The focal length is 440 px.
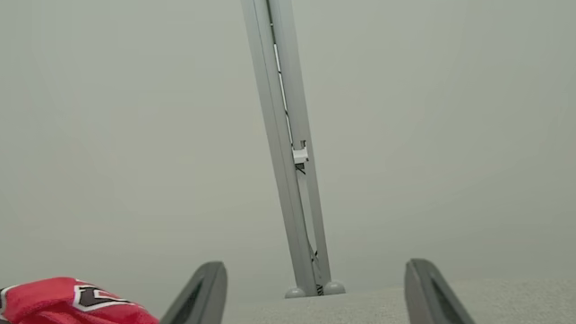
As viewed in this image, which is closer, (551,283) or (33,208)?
(551,283)

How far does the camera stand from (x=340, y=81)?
723 mm

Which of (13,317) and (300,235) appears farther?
(300,235)

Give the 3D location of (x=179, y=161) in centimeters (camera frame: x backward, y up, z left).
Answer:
(-76.6, -0.1, 18.3)

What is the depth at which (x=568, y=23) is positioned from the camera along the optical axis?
2.155ft

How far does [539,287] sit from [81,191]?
72.7 cm

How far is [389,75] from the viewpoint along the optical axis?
71.0cm

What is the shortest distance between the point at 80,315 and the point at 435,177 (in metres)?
0.624

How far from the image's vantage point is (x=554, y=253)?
71.8cm

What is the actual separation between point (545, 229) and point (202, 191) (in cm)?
58.8

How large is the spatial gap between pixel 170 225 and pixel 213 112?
0.711ft

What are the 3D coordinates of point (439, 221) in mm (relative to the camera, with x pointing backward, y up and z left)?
(-740, -101, -260)

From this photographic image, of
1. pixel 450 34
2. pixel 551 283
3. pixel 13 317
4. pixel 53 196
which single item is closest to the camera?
pixel 13 317

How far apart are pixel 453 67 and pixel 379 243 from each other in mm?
308

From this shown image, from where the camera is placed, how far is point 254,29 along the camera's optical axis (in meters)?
0.720

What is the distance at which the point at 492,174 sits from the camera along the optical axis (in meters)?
0.711

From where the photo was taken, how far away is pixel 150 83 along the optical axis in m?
0.747

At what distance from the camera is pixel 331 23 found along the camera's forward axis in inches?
27.92

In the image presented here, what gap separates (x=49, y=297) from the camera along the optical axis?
210 millimetres

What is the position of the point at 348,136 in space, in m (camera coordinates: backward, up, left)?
(-0.737, 0.041, -0.099)

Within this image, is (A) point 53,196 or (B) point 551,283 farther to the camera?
(A) point 53,196

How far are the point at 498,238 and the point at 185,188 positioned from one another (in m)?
0.545

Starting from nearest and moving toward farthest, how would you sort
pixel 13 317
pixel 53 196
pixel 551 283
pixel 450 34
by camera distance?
pixel 13 317 → pixel 551 283 → pixel 450 34 → pixel 53 196
